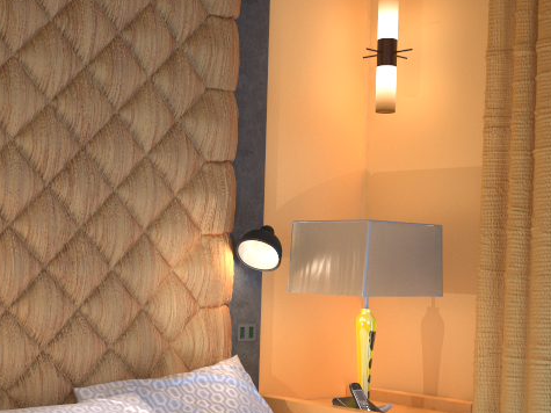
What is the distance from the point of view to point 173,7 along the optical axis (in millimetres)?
4010

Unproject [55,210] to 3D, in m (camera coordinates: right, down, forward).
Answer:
(-0.78, 0.01, 3.61)

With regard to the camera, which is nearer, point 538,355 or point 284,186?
point 538,355

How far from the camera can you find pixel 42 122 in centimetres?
360

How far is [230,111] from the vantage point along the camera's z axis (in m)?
4.20

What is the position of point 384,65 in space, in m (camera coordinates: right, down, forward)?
(0.47, -0.61, 4.57)

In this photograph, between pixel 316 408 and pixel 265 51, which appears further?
pixel 265 51

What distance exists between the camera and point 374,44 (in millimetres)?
4937

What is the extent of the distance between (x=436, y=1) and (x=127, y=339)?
2080mm

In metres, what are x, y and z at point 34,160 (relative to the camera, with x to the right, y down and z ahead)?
(-0.85, -0.16, 3.58)

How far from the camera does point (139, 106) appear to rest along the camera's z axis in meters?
3.89

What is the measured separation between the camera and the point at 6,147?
3.51 meters

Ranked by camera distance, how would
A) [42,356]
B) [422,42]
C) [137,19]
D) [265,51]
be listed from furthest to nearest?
[422,42] > [265,51] > [137,19] > [42,356]

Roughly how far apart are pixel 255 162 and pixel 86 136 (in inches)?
34.4

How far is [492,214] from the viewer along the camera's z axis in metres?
4.18

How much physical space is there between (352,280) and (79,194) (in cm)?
111

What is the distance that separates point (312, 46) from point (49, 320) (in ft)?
6.05

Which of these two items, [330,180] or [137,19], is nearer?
[137,19]

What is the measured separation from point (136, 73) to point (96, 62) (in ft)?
0.56

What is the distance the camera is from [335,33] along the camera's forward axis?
4.80 meters

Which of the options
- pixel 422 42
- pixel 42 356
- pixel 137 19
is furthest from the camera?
pixel 422 42

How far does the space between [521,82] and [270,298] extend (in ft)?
4.47

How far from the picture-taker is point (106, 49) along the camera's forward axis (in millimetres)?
3816
